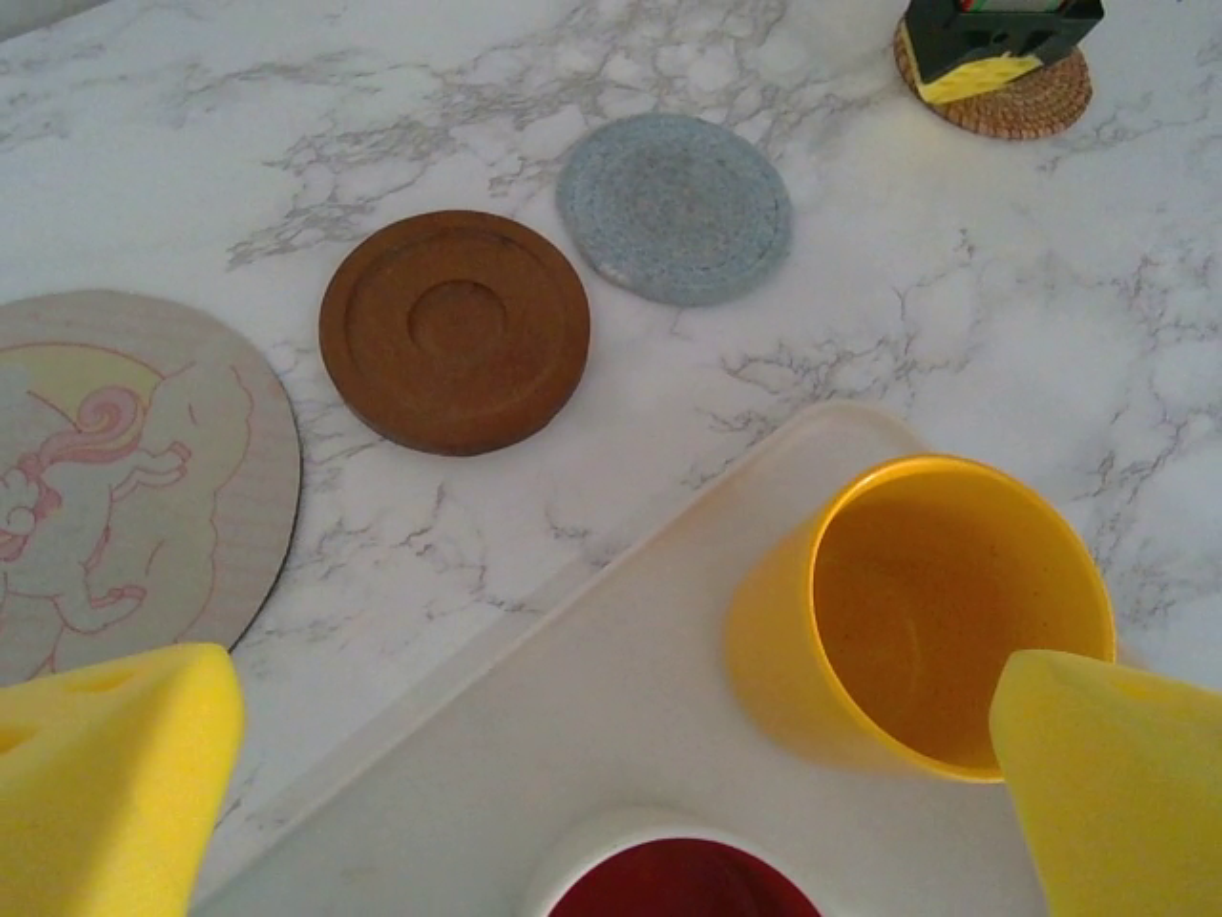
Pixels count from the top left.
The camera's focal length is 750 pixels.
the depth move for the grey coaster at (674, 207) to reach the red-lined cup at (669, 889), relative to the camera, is closer
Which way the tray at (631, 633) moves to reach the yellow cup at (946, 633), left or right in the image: right.
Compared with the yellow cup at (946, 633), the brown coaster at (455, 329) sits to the left in the photo.
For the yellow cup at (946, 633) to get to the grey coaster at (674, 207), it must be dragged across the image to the left.
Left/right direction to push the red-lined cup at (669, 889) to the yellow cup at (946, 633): right.
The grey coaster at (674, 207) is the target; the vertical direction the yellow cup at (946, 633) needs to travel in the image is up.
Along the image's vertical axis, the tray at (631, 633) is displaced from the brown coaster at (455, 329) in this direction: down.
